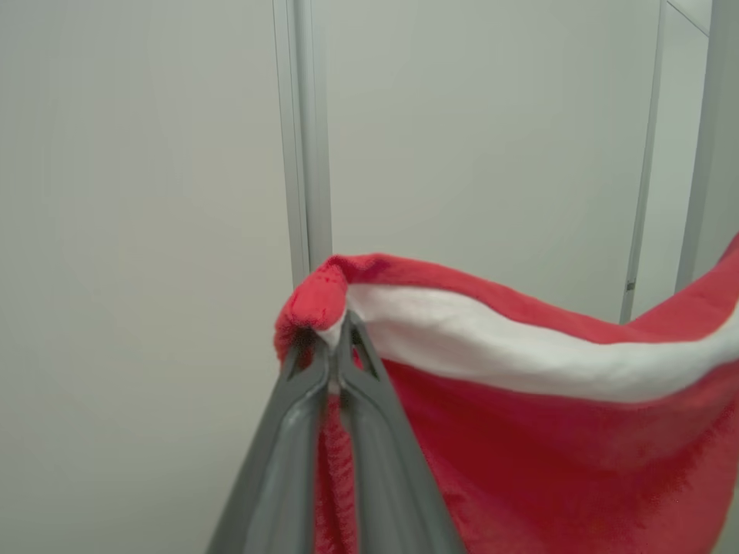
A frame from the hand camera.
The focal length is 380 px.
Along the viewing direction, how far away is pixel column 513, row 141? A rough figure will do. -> 28 inches
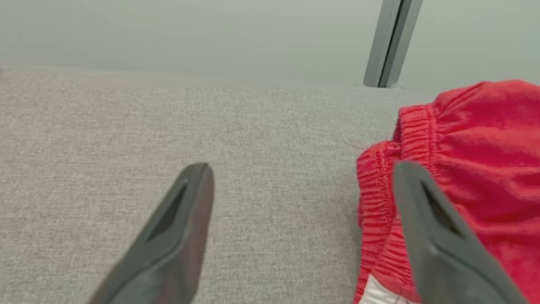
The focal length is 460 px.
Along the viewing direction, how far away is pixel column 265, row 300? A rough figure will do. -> 9 inches
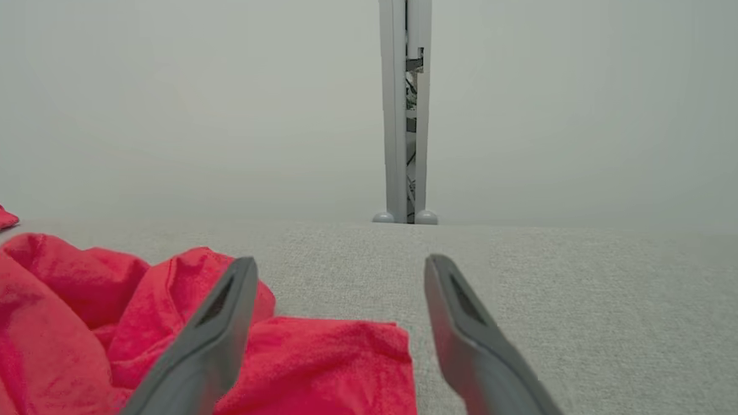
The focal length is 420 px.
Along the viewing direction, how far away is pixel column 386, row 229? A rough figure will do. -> 17 inches
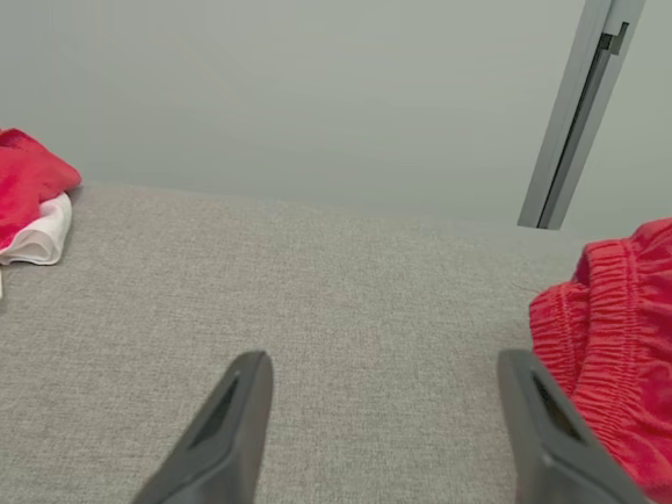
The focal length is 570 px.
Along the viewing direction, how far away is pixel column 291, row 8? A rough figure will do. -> 25 inches
